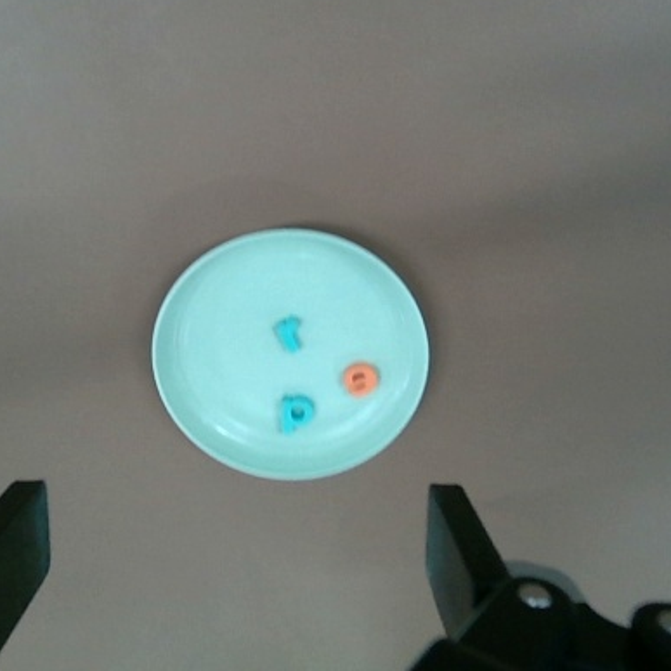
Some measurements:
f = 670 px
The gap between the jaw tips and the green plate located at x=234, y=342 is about thirty-four centimetres.
